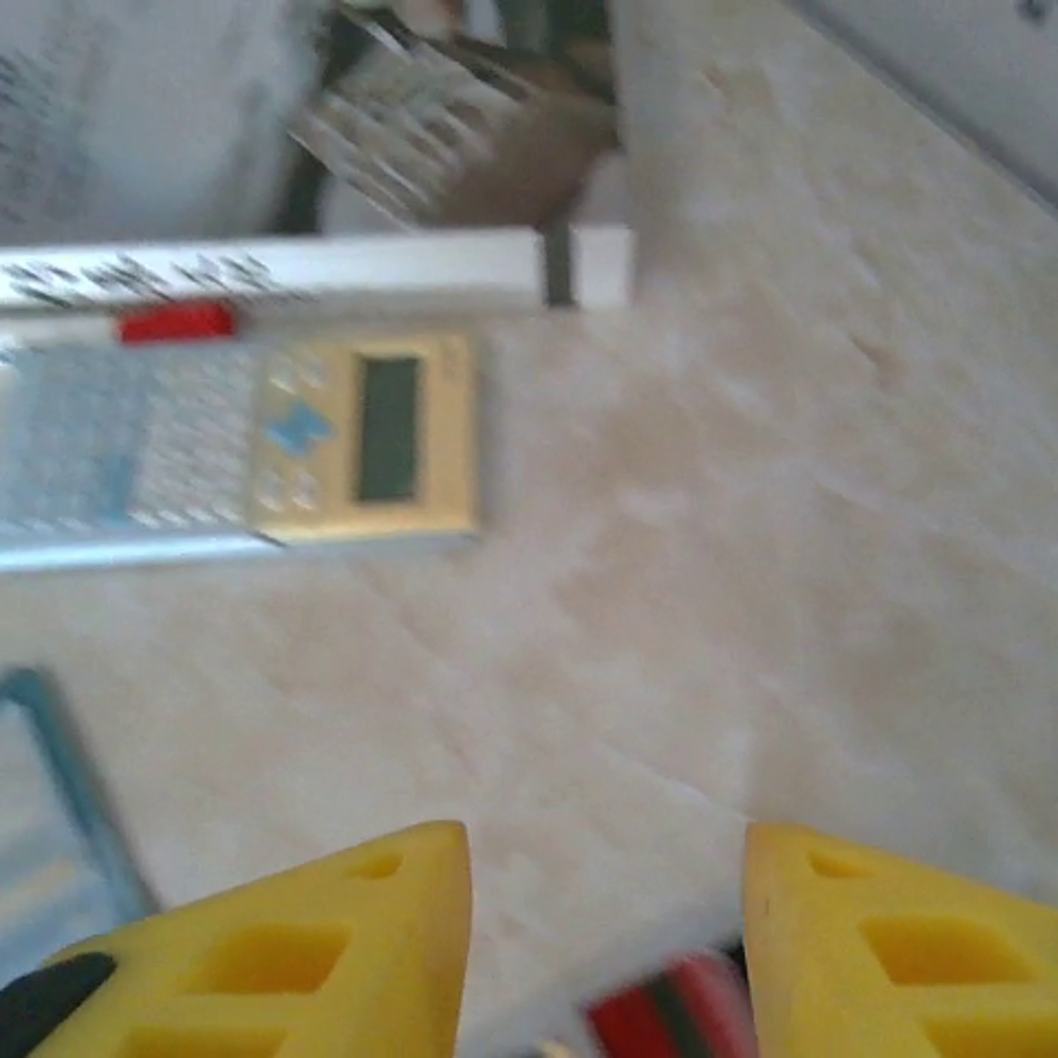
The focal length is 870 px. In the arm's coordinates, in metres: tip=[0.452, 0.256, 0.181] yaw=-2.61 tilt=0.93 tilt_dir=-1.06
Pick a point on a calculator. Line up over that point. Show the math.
Calculator: at (199, 450)
Going straight down, the gripper lands at: (590, 937)
Gap right in the picture: about -0.130 m
Gap up in the picture: about 0.146 m
Picture right, in the arm's axes = (cos(yaw), sin(yaw)) = (cos(-2.61), sin(-2.61)) = (-0.862, -0.507)
Picture up, in the arm's axes = (-sin(yaw), cos(yaw)) = (0.507, -0.862)
Move = gap right * picture right + gap up * picture up = -0.130 * (-0.862, -0.507) + 0.146 * (0.507, -0.862) = (0.186, -0.060) m
Target = tip + move = (0.452, 0.256) + (0.186, -0.060) = (0.638, 0.196) m
Length of the move = sqrt(0.186^2 + (-0.060)^2) = 0.195 m
Lined up before moving (within 0.02 m)? 0.195 >= 0.02, so no
